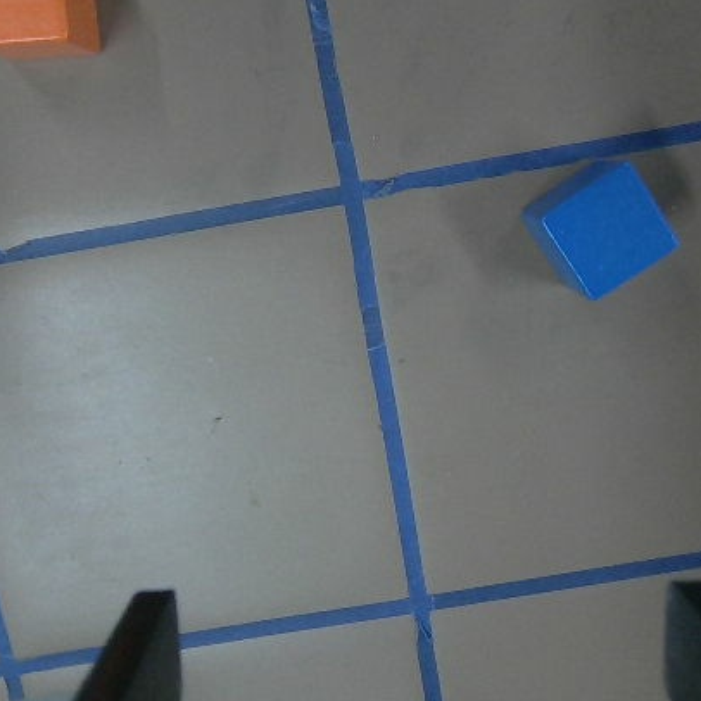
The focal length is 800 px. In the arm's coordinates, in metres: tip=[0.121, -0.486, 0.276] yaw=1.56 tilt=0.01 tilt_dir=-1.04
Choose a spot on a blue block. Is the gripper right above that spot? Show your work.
Blue block: at (601, 228)
Going straight down, the gripper lands at: (383, 361)
Gap right in the picture ~ 0.101 m
Gap up in the picture ~ 0.071 m
Picture right, in the arm's axes = (cos(yaw), sin(yaw)) = (cos(1.56), sin(1.56)) = (0.011, 1.000)
Picture up, in the arm's axes = (-sin(yaw), cos(yaw)) = (-1.000, 0.011)
Move = gap right * picture right + gap up * picture up = 0.101 * (0.011, 1.000) + 0.071 * (-1.000, 0.011) = (-0.070, 0.102) m
Goal = tip + move = (0.121, -0.486) + (-0.070, 0.102) = (0.051, -0.384) m
Distance to move = sqrt((-0.070)**2 + 0.102**2) = 0.124 m
Lined up (within 0.02 m)? 0.124 >= 0.02, so no
